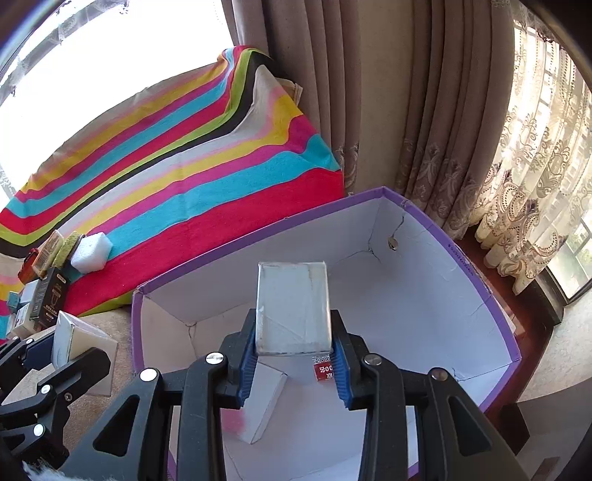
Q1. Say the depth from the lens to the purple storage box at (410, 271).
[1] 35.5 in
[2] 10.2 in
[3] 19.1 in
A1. [2]

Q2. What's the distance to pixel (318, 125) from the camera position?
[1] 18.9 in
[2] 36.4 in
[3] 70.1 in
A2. [1]

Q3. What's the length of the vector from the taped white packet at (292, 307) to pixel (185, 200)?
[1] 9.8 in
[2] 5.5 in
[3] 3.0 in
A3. [1]

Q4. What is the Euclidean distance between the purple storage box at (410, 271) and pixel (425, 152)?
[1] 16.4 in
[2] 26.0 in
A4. [2]

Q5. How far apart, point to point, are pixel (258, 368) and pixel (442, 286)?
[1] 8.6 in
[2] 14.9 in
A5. [1]

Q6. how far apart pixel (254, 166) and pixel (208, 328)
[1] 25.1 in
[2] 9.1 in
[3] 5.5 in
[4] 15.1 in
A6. [2]

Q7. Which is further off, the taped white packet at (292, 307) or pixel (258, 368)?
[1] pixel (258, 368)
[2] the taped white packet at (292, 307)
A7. [1]

